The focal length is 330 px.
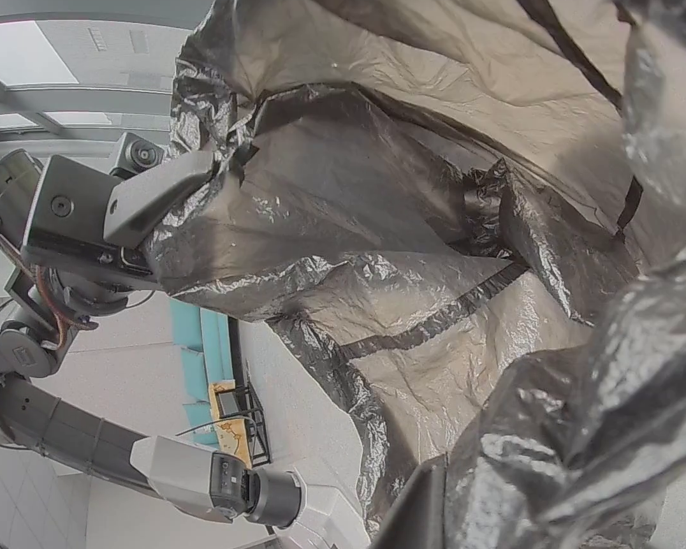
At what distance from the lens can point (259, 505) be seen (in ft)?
1.312

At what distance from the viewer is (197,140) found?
14.3cm

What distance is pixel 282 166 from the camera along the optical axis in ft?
0.471

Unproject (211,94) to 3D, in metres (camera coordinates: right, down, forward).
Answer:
(-0.065, -0.082, 0.146)

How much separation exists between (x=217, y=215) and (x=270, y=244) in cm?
2.5

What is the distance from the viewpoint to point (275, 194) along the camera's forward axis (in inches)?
5.72

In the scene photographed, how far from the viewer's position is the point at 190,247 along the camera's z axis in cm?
14.8

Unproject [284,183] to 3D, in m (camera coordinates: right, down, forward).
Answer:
(-0.026, -0.038, 0.144)

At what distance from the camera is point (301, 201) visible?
0.142m

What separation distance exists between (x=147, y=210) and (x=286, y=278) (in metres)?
0.068

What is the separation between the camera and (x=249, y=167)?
143 mm

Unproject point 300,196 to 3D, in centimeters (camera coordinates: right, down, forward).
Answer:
(-1.9, -3.3, 14.2)

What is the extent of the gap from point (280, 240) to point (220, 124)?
5.8cm

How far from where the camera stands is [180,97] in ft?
0.477

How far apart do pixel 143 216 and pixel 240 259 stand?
0.048m

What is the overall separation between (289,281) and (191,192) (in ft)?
0.183

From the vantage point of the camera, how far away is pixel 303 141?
14.5 centimetres

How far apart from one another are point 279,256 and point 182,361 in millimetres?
4024
